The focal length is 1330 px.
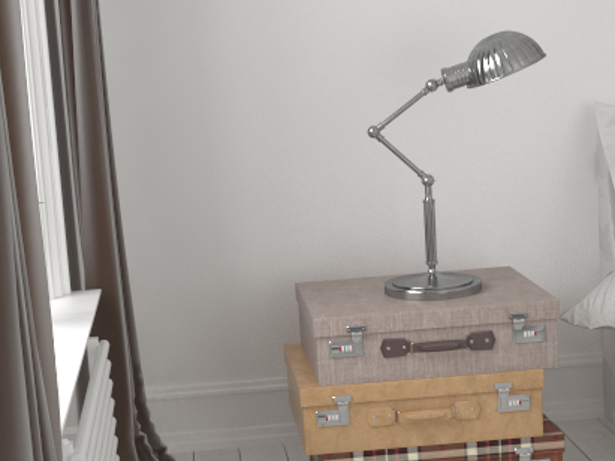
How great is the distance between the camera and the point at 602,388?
4.30 meters

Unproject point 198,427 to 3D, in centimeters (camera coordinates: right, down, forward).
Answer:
(-35, 62, 419)

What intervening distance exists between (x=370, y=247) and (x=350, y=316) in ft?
2.41

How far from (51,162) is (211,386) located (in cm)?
117

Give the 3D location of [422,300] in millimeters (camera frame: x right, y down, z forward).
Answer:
(308, 187, 3593)

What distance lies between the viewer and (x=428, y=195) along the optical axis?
3670 mm

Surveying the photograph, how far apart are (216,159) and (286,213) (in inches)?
10.9

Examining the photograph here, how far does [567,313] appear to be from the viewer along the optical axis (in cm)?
405

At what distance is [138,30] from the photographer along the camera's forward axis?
13.1 feet

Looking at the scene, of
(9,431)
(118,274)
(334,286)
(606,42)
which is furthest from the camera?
(606,42)

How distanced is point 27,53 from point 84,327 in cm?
71

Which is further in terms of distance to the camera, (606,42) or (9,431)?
(606,42)

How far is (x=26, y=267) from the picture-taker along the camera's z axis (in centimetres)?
191

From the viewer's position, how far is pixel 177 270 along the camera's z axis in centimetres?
412

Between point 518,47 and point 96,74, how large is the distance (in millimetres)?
1108

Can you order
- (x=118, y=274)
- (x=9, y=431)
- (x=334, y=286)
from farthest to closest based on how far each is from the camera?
(x=334, y=286)
(x=118, y=274)
(x=9, y=431)

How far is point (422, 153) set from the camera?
4142 millimetres

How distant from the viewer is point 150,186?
4.07 m

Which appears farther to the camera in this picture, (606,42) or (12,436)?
(606,42)

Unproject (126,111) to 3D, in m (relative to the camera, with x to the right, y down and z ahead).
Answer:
(-0.55, -0.36, 4.03)

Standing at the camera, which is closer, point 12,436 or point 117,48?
point 12,436

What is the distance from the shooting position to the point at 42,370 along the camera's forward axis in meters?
1.95

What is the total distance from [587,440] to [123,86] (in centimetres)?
178
